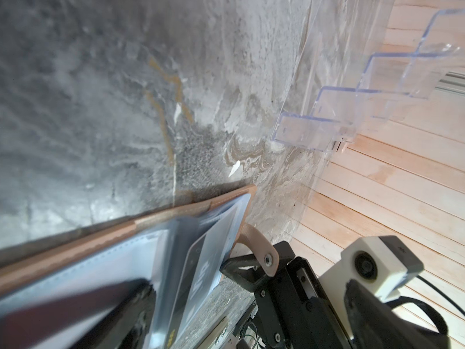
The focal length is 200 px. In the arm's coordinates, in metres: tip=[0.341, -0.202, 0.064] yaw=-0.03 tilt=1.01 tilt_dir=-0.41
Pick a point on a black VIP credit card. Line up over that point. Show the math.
Black VIP credit card: pixel (199, 269)
Going straight down, the gripper lands at: (190, 244)
Offset right in the image ≈ -0.001 m
Offset up in the image ≈ -0.030 m
Image right, in the arm's axes = (cos(yaw), sin(yaw)) = (cos(-0.03), sin(-0.03)) = (1.000, -0.030)
Image up, in the arm's axes = (-sin(yaw), cos(yaw)) = (0.030, 1.000)
Move = offset right × image right + offset up × image up = -0.001 × (1.000, -0.030) + (-0.030) × (0.030, 1.000) = (-0.002, -0.030) m
New position = tip + move = (0.341, -0.202) + (-0.002, -0.030) = (0.339, -0.232) m
Length of the move = √((-0.002)² + (-0.030)²) = 0.030 m
Lined up before the move (within 0.02 m)? 0.030 ≥ 0.02, so no
